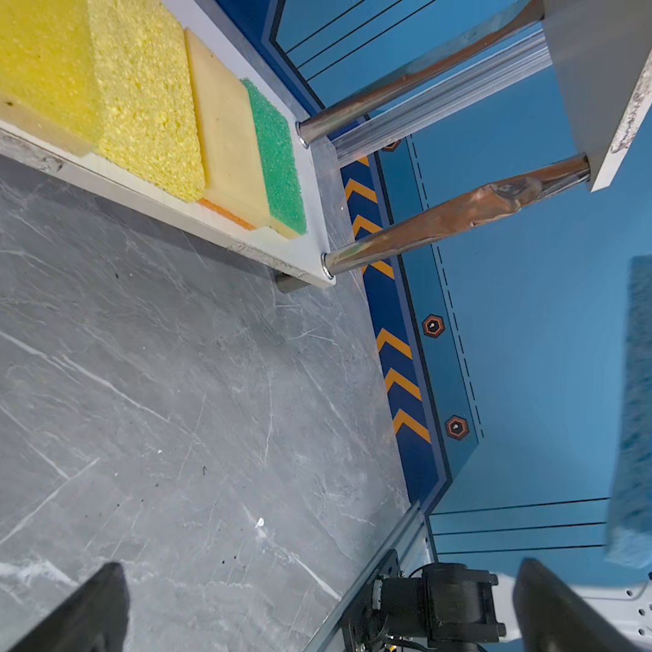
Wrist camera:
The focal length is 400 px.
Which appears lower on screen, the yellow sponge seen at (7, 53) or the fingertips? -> the fingertips
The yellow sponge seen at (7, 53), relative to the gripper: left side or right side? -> left
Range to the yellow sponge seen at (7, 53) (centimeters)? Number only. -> 16.0
